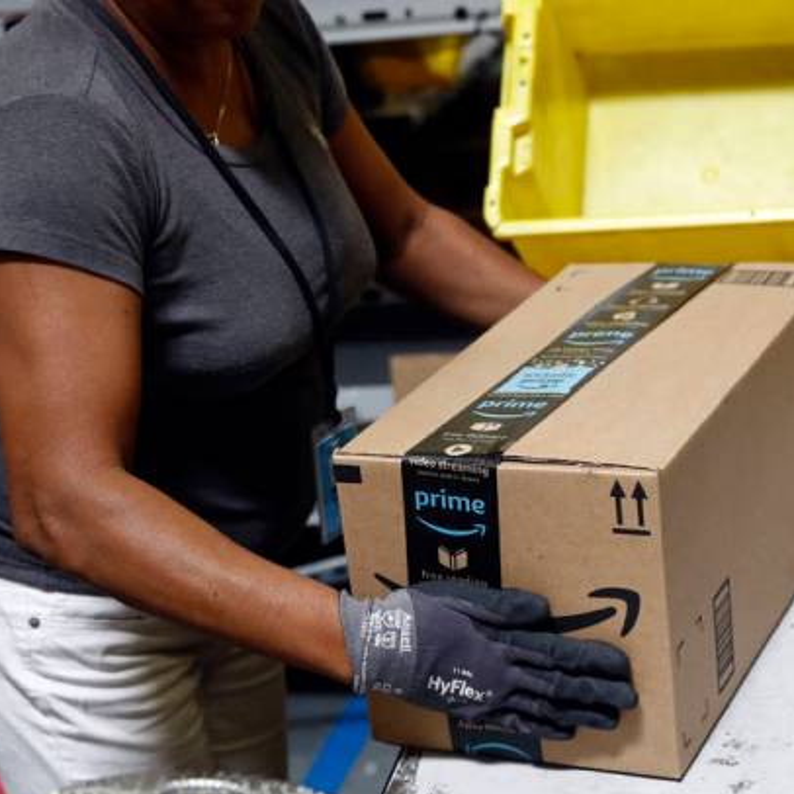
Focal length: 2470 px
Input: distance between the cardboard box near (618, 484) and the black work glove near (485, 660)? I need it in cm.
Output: Somewhere around 16 cm.
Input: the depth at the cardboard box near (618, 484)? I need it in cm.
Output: About 169 cm from the camera.
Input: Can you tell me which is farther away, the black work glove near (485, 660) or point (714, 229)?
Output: It would be point (714, 229).
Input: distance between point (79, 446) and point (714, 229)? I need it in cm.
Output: About 77 cm.
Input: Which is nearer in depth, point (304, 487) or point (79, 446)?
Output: Point (79, 446) is in front.
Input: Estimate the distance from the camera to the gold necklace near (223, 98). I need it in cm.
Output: That's 195 cm.
